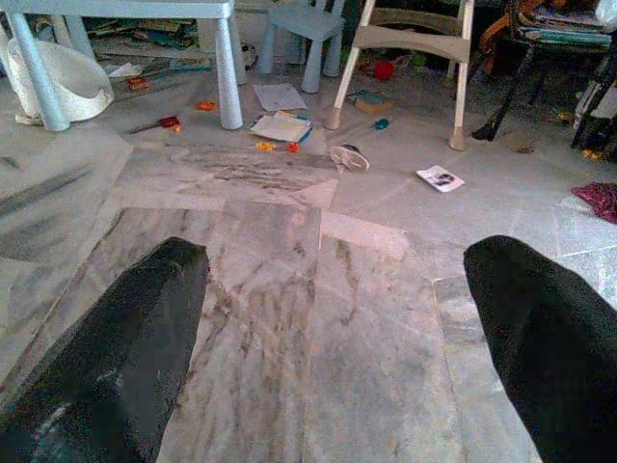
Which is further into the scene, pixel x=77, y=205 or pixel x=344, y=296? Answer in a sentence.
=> Pixel x=77, y=205 is farther.
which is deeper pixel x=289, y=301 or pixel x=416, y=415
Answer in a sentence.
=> Pixel x=289, y=301 is further away.
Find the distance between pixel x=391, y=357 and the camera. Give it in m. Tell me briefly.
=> Roughly 0.876m.
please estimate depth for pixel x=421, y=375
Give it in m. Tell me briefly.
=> Estimated at 0.850m.
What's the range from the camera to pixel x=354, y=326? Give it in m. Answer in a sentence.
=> Its depth is about 0.925m.
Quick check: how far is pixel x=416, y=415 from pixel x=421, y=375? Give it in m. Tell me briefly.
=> About 0.087m apart.
